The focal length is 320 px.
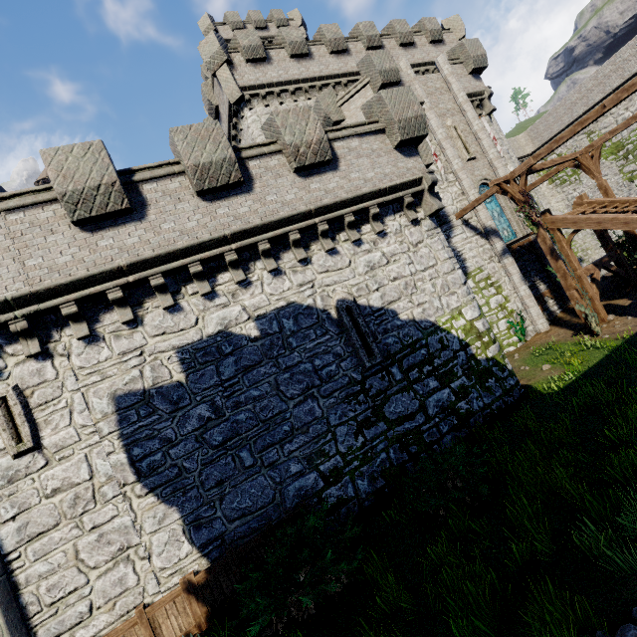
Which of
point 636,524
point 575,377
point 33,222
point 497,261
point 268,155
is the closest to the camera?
point 636,524

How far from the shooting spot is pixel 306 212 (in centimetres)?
966

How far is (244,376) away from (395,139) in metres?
9.39

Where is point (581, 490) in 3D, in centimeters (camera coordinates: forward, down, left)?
(586, 316, -485)

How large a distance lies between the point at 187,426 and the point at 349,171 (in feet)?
29.7

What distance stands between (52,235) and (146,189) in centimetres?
246

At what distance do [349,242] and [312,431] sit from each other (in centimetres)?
600

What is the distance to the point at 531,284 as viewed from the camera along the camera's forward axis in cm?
1797

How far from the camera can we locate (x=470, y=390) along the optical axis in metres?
10.6

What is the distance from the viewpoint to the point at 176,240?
27.6 ft

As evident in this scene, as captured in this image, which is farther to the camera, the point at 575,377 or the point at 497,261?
the point at 497,261

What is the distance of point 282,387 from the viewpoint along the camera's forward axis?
8.86 metres

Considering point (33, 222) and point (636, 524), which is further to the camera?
point (33, 222)

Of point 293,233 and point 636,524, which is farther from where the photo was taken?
point 293,233

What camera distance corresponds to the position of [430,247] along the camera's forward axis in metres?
11.4

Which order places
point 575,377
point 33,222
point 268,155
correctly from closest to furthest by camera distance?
1. point 33,222
2. point 268,155
3. point 575,377

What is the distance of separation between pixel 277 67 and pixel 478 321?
19872mm

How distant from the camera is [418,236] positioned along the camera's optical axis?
11352mm

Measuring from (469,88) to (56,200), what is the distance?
73.5 ft

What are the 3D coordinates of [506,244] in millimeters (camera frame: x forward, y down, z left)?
(17875, -4162, -10529)

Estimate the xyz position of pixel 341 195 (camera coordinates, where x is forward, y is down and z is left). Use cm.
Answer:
(1020, -393, -75)

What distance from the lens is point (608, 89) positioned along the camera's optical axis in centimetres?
3012

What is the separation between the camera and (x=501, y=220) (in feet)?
61.2
